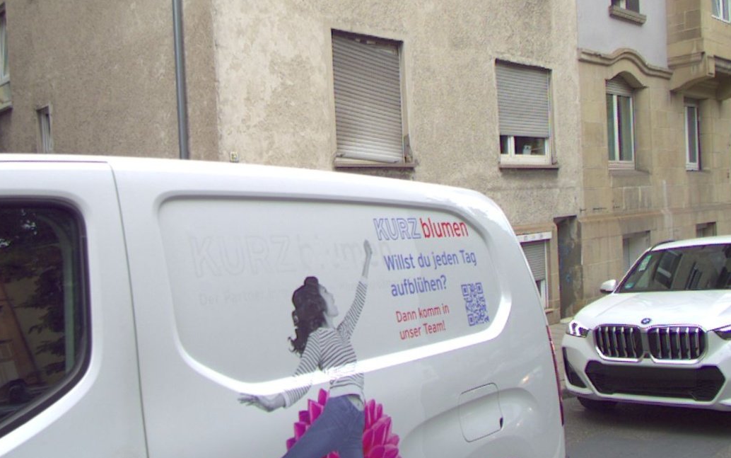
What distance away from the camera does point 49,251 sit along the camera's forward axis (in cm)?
152

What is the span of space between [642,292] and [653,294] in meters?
0.32

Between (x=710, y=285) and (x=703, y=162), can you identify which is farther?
(x=703, y=162)

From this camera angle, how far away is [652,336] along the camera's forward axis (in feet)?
22.2

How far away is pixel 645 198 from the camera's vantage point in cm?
1618

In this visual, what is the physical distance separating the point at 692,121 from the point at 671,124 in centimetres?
211

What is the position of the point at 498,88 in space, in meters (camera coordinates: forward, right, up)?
(11.88, 2.06, 2.16)

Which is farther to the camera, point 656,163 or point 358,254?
point 656,163

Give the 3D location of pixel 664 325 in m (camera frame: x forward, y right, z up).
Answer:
(6.67, 2.54, -0.81)

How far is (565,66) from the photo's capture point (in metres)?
13.7

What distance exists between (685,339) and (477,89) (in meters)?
6.03

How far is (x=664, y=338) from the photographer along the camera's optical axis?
20.7ft

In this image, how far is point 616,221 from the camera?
48.4ft

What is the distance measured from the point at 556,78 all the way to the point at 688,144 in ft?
20.4

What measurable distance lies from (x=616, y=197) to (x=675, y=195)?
9.79ft

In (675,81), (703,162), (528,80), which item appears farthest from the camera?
(703,162)

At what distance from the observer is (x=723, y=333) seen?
241 inches

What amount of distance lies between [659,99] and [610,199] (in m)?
3.34

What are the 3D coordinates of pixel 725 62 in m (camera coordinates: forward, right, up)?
(17.99, 8.12, 3.69)

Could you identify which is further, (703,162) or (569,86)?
(703,162)

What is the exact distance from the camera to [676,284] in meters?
7.18

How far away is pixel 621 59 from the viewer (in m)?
15.4

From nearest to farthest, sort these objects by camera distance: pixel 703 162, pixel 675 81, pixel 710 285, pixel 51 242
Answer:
pixel 51 242
pixel 710 285
pixel 675 81
pixel 703 162
